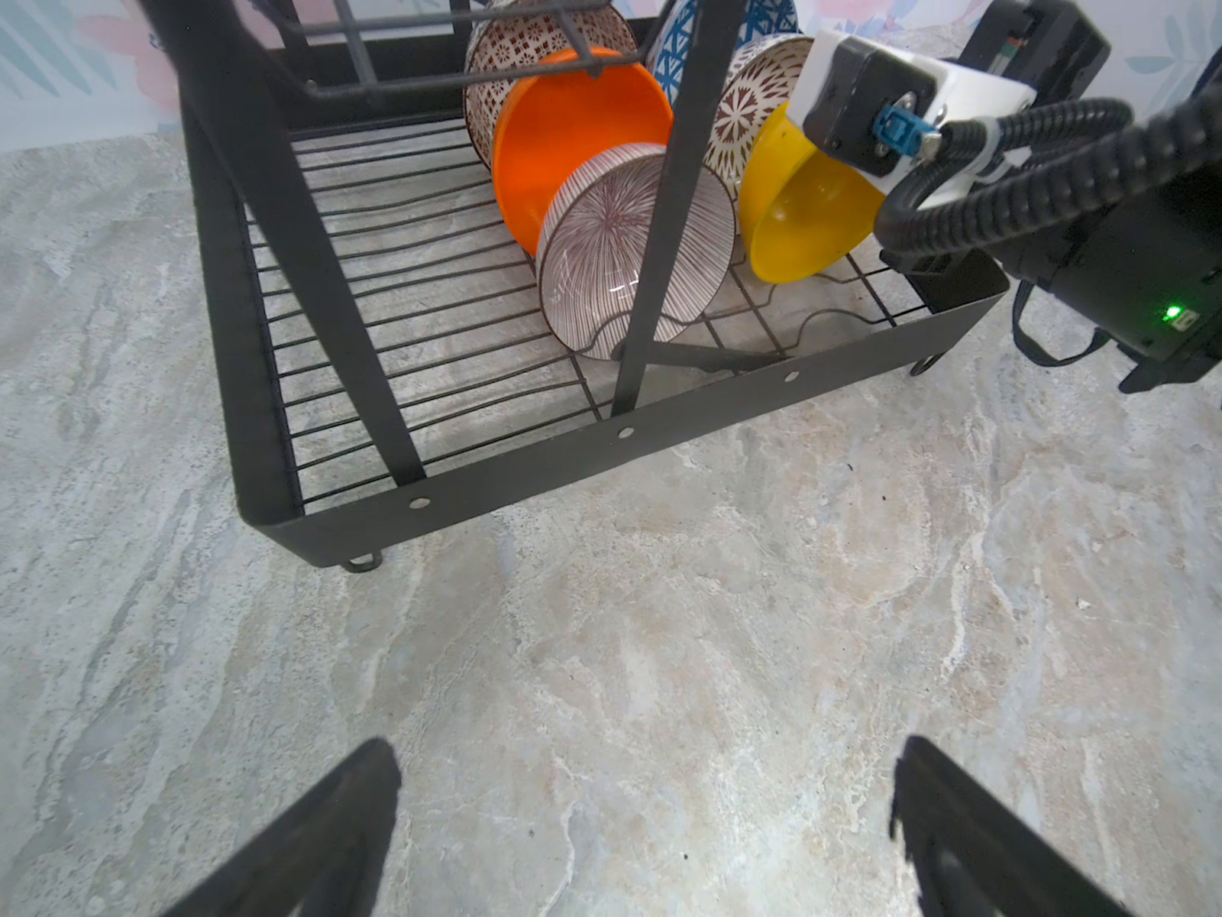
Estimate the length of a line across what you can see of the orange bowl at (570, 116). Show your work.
True size ≈ 10.2 cm
Edge pixels: (495, 193), (644, 69)
Apparent size = sqrt((644 - 495)^2 + (193 - 69)^2) = 194 px
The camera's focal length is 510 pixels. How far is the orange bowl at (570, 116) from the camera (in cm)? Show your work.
Depth = focal length * true size / apparent size = 510 * 10.2 / 194 = 26.8 cm
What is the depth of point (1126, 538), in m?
0.336
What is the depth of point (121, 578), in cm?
24.0
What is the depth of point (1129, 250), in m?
0.188
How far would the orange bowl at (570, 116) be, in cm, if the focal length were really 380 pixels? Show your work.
Depth = focal length * true size / apparent size = 380 * 10.2 / 194 = 20.0 cm
